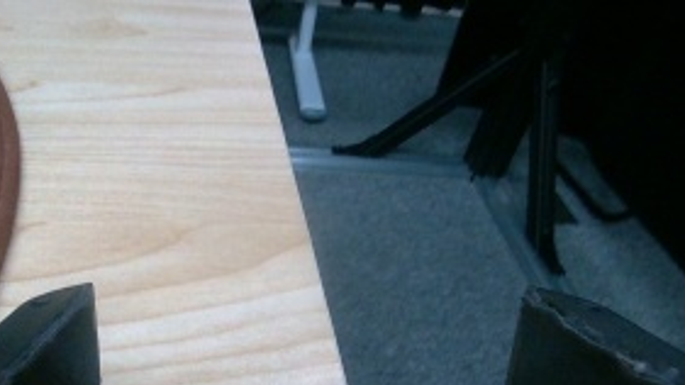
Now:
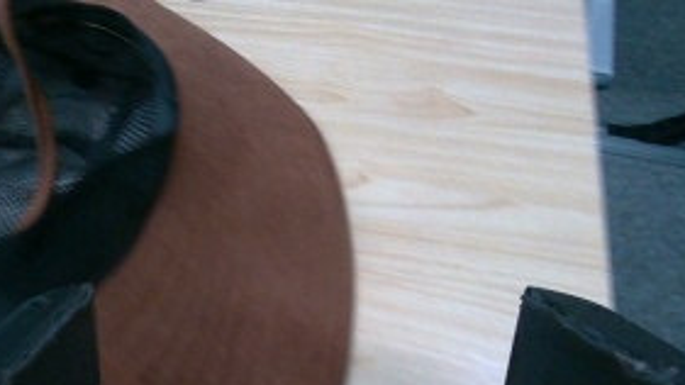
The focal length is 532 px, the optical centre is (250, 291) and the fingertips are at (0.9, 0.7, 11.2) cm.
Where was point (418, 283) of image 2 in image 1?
[94, 155]
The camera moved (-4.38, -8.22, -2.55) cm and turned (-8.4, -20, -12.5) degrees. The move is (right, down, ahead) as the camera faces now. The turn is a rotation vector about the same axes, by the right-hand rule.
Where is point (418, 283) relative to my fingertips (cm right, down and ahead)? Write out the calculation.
Match in image 1: (94, 155)
Lens distortion: small
With the camera's turn undone = (94, 155) rotated by (8.4, 20, 12.5) degrees = (322, 62)
Parallax in y = 62 - 283 = -221 px
Pixels from centre = 62 - 291 = -229 px
Depth = (focal length * move down - pixels from centre * move ahead) / parallax = (532 * (-8.22) - (-229) * (-2.55)) / (-221) = (-4373.04 - 583.95) / (-221) = -4956.99 / (-221) = 22.4 cm
Right of the camera = (x - centre x) * depth / focal length = (418 - 250) * 22.4 / 532 = 7.1 cm
Down from the camera = (y - centre y) * depth / focal length = (283 - 291) * 22.4 / 532 = -0.3 cm
From the fingertips = (right, down, depth) - fingertips = (7.1, -0.3, 22.4) - (0.9, 0.7, 11.2) = (6.2, -1.0, 11.2) cm
Between the fingers? no
